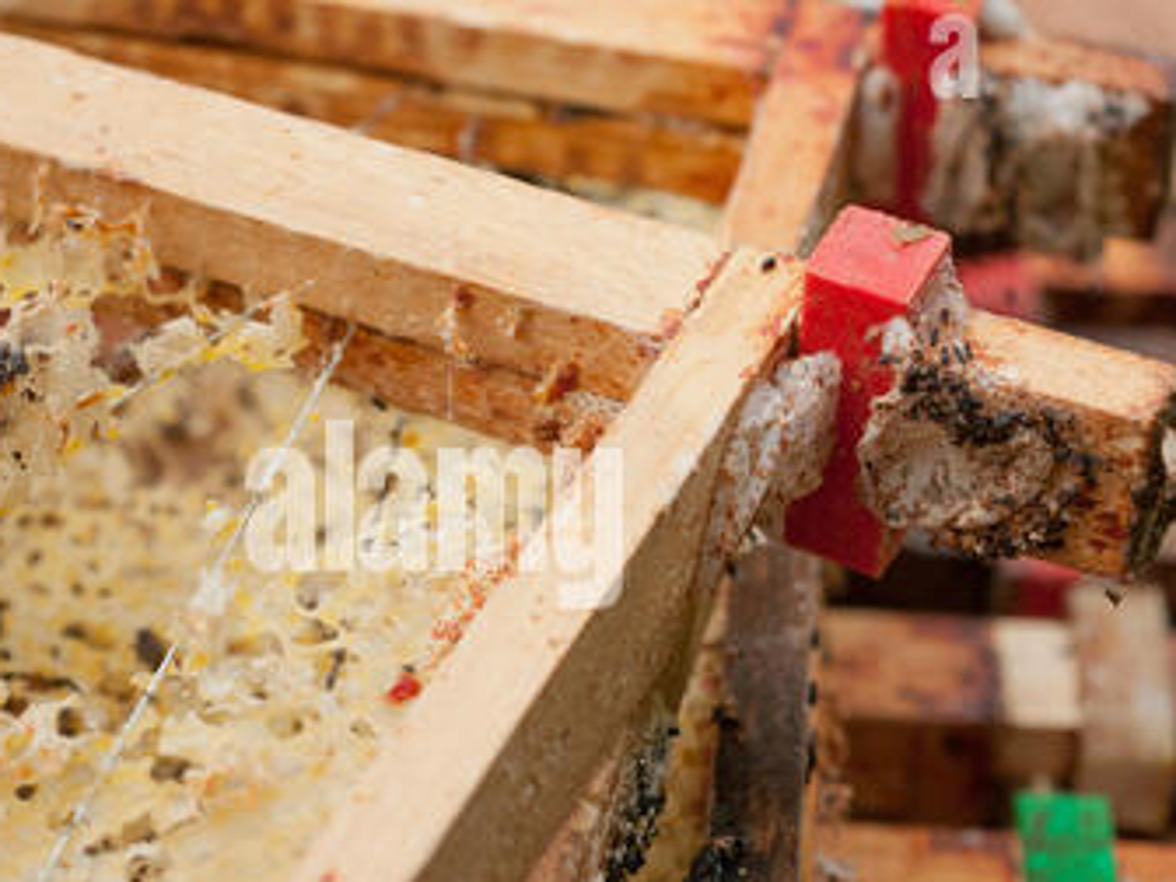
Prompt: Whats the length of the red plastic frame spacer at pixel x=852, y=330
[A] 147mm
[B] 282mm
[C] 40mm
[D] 77mm
Response: C

Prompt: Looking at this photo, what's the depth of the wooden frame side bar at pixel x=509, y=722?
[A] 1297mm
[B] 283mm
[C] 606mm
[D] 2779mm
Response: B

